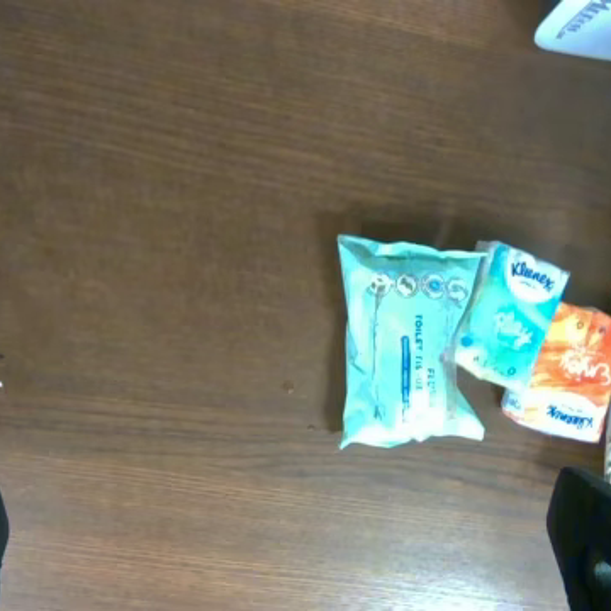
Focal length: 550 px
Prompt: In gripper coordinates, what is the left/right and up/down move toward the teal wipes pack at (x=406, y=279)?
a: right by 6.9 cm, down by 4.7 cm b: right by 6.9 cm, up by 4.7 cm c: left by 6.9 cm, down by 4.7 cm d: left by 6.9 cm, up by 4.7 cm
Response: a

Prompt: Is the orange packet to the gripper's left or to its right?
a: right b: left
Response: a

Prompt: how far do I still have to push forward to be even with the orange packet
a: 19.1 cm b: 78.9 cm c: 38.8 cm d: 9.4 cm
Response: a

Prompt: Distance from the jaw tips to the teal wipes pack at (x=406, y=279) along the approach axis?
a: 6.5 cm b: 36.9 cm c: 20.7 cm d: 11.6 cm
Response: c

